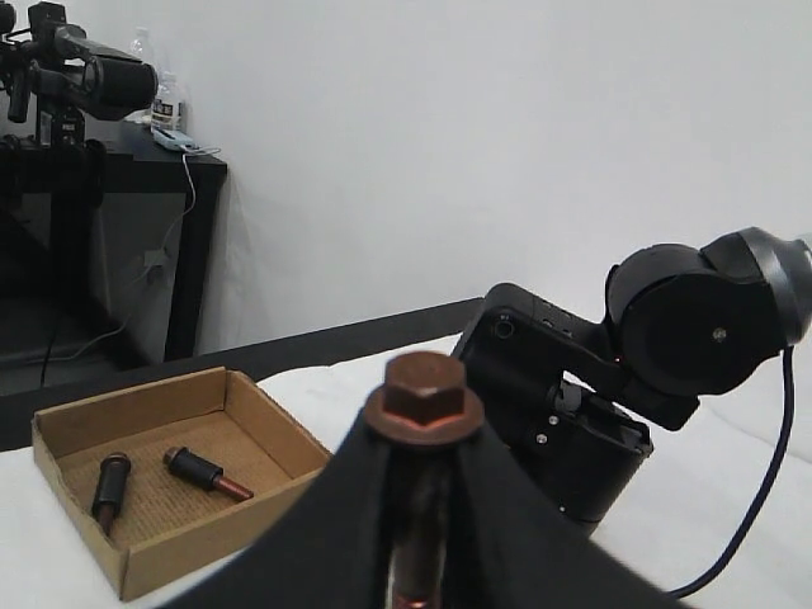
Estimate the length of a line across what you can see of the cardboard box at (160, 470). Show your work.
True size ≈ 16.6 cm
Edges: (67, 515), (285, 411)
Size in the image = √((285 - 67)² + (515 - 411)²) = 242 px
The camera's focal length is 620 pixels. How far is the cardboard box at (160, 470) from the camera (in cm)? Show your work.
Depth = focal length · true size / size in the image = 620 · 16.6 / 242 = 42.5 cm
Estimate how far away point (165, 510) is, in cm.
43.7
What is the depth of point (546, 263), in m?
0.815
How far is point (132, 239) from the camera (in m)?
1.623
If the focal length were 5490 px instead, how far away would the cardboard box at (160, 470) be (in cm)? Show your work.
Depth = focal length · true size / size in the image = 5490 · 16.6 / 242 = 376.6 cm
